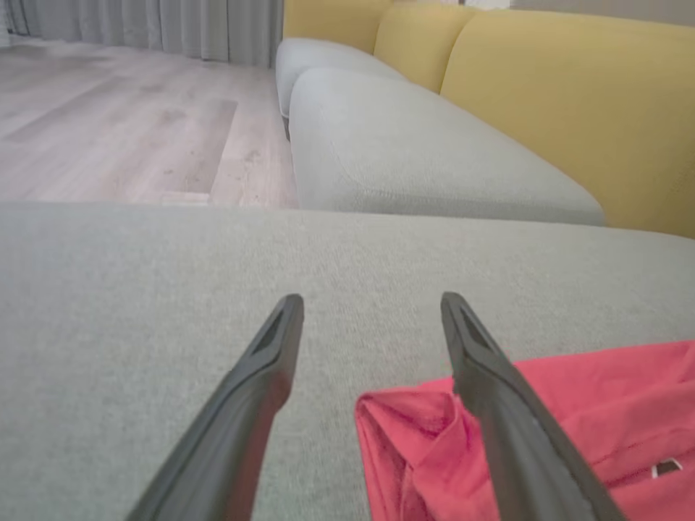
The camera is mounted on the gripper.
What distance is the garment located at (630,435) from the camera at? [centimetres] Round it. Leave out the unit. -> 17
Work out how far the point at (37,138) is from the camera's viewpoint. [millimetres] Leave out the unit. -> 1299
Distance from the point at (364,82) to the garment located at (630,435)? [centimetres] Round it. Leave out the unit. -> 115
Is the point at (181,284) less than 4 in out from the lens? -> No
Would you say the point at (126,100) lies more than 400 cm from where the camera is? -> No
